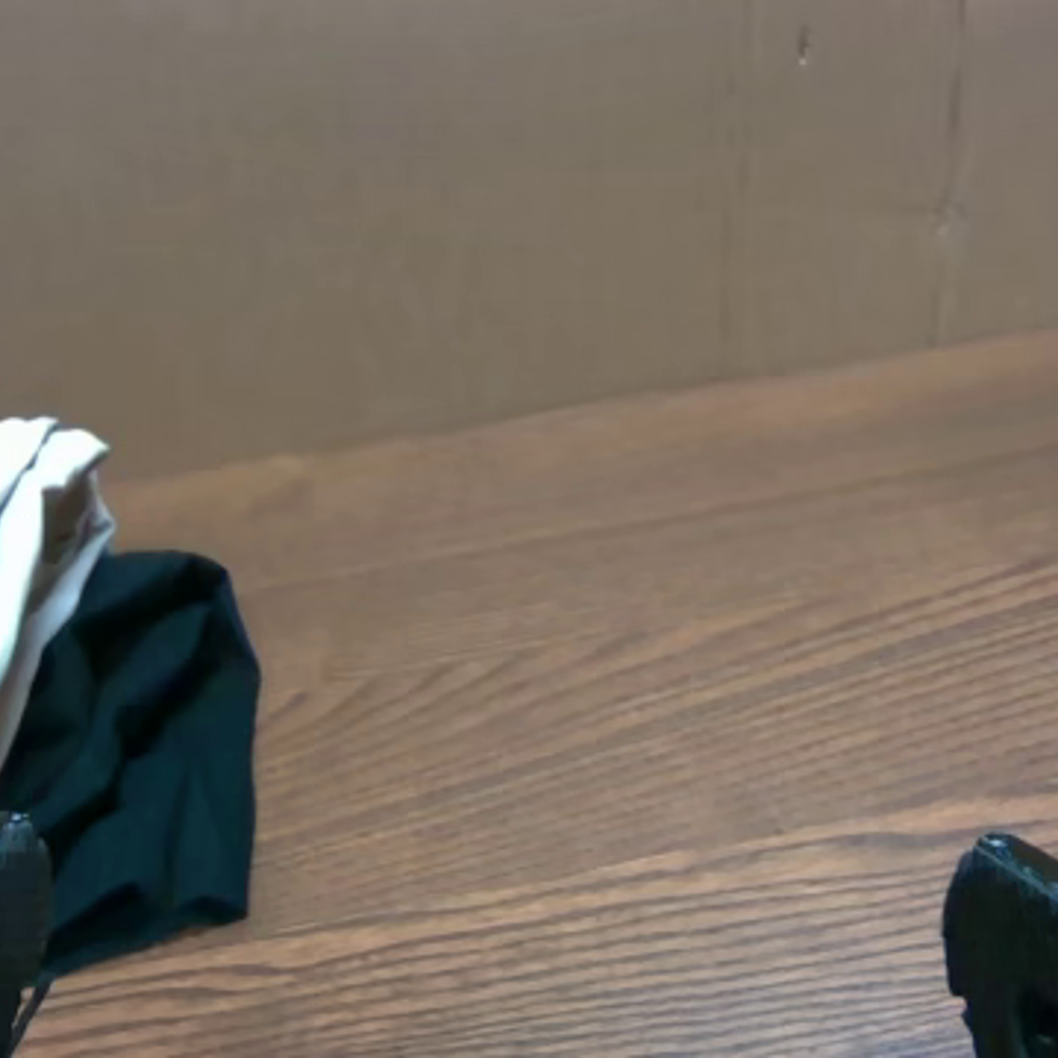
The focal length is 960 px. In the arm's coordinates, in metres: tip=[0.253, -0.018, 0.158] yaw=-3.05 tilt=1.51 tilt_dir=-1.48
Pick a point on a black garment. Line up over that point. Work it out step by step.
Black garment: pixel (127, 774)
Spot straight below the gripper: below the picture
Gap right in the picture ~ -0.149 m
Gap up in the picture ~ 0.182 m
Picture right, in the arm's axes = (cos(yaw), sin(yaw)) = (cos(-3.05), sin(-3.05)) = (-0.996, -0.091)
Picture up, in the arm's axes = (-sin(yaw), cos(yaw)) = (0.091, -0.996)
Move = gap right * picture right + gap up * picture up = -0.149 * (-0.996, -0.091) + 0.182 * (0.091, -0.996) = (0.165, -0.168) m
Goal = tip + move = (0.253, -0.018) + (0.165, -0.168) = (0.418, -0.186) m
Length of the move = sqrt(0.165**2 + (-0.168)**2) = 0.235 m
Lined up before moving (within 0.02 m)? 0.235 >= 0.02, so no
